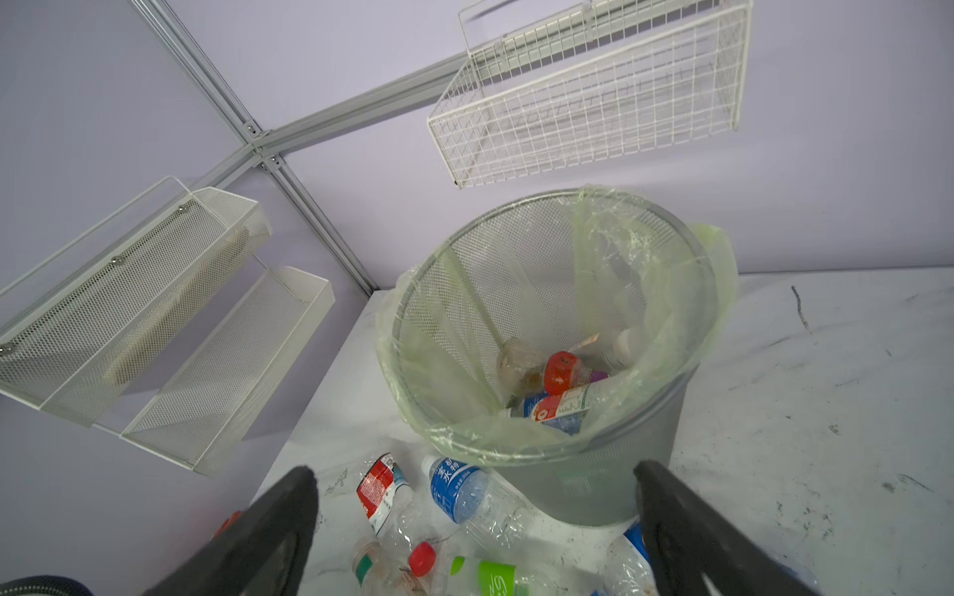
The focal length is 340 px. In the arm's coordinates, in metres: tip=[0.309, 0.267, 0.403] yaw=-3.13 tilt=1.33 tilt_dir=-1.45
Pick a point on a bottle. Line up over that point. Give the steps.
Bottle: pixel (478, 503)
Going straight down, the gripper lands: below the image
Offset right in the image ≈ -0.130 m
Offset up in the image ≈ 0.105 m
Image right, in the arm's axes = (cos(yaw), sin(yaw)) = (cos(-3.13), sin(-3.13)) = (-1.000, -0.012)
Image up, in the arm's axes = (-sin(yaw), cos(yaw)) = (0.012, -1.000)
Move = offset right × image right + offset up × image up = -0.130 × (-1.000, -0.012) + 0.105 × (0.012, -1.000) = (0.131, -0.103) m
Target = tip + move = (0.309, 0.267) + (0.131, -0.103) = (0.440, 0.164) m
Distance to move = √(0.131² + (-0.103)²) = 0.167 m
Lined up already (within 0.02 m)? 0.167 ≥ 0.02, so no
